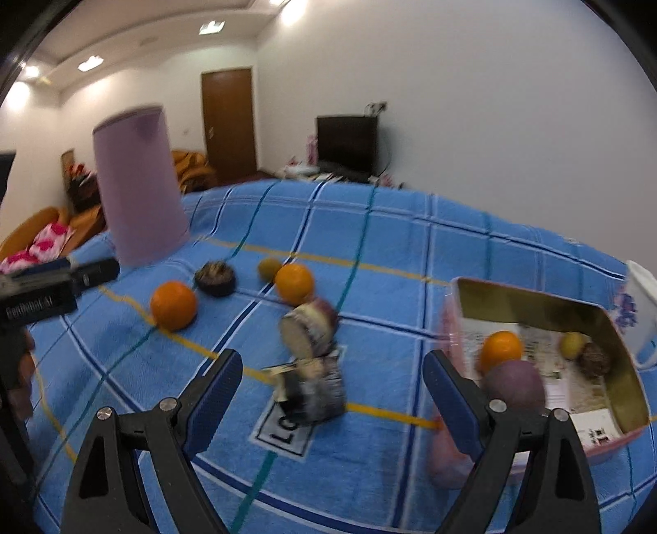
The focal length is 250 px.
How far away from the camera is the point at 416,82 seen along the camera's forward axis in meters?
1.117

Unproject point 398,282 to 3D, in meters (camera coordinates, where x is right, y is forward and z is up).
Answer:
(0.069, 0.258, 0.001)

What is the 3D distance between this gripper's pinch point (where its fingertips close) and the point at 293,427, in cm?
6.0

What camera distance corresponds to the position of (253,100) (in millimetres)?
3334

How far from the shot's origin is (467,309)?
0.202 m

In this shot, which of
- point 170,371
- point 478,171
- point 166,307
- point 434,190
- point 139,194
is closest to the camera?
point 170,371

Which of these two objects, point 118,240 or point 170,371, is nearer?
point 170,371

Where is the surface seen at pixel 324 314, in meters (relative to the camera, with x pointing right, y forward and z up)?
(-0.005, 0.181, -0.023)

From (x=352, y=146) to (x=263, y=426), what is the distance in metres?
1.891

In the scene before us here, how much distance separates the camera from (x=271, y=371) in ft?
0.450

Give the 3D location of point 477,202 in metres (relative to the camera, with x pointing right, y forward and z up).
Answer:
(0.785, 1.149, 0.436)

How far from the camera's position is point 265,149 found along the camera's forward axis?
363.9cm

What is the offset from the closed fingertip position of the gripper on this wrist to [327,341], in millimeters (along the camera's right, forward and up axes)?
(-4, 49, -5)

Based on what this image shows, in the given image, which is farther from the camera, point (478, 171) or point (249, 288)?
point (478, 171)

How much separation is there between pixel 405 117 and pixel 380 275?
1.553 metres

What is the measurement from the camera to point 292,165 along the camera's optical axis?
2.295 meters

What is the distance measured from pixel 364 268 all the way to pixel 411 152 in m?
1.473

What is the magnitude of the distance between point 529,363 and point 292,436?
15.3cm

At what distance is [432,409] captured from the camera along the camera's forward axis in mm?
147

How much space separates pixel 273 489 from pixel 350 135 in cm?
195.6

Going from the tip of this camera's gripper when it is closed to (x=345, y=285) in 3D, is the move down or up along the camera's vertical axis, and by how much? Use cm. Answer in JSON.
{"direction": "up", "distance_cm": 3.5}

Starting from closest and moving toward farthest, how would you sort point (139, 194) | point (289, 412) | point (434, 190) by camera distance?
point (289, 412) < point (139, 194) < point (434, 190)

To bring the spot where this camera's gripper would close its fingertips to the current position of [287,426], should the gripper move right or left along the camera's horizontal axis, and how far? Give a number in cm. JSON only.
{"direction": "left", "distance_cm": 2.9}

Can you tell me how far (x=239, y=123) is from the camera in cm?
344.1

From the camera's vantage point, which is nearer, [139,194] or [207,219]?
[139,194]

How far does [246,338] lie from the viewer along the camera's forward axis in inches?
7.82

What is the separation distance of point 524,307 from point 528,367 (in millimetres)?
101
